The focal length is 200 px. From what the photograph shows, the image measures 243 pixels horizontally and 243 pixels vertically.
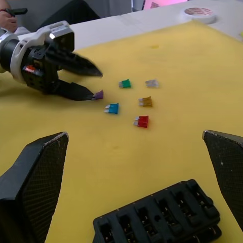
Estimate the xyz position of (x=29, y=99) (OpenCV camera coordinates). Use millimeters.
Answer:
(-138, -33, 294)

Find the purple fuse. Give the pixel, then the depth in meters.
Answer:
(99,94), 0.295 meters

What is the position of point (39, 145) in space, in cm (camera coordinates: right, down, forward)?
(-3.1, 0.9, 7.4)

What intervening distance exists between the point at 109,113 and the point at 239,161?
0.666ft

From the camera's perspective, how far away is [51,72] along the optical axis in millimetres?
267

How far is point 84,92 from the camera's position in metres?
0.296

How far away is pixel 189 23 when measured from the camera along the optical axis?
49.5cm

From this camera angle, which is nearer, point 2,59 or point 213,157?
point 213,157

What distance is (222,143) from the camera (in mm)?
87

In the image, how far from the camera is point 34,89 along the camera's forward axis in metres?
0.310

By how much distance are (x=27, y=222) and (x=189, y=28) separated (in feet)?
1.720

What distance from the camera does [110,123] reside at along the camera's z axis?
253 mm

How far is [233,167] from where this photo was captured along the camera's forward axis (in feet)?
0.259

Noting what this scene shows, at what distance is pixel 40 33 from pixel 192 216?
0.288 metres

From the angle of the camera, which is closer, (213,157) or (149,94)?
(213,157)

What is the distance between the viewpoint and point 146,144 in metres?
0.227

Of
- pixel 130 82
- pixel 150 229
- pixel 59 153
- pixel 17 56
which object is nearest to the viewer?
pixel 59 153

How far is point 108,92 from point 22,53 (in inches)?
5.01
